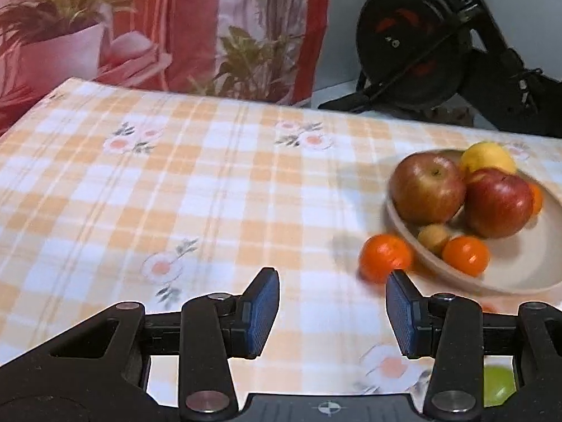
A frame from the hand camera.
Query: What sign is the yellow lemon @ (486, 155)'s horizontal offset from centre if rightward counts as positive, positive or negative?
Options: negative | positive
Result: positive
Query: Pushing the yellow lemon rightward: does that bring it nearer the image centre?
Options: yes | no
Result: no
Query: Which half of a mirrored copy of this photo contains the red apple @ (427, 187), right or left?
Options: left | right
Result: left
